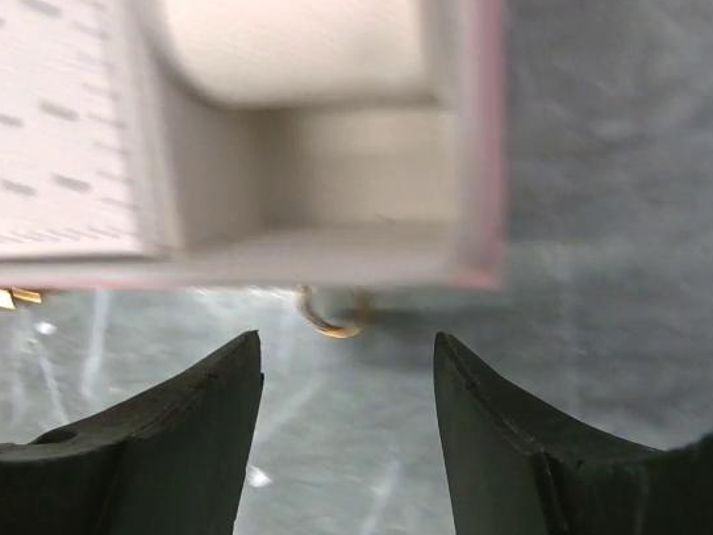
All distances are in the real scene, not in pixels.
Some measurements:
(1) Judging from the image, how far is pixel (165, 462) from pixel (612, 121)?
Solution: 13.0 cm.
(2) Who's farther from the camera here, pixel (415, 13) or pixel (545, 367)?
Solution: Pixel (545, 367).
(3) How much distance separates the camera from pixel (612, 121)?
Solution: 13.4 cm.
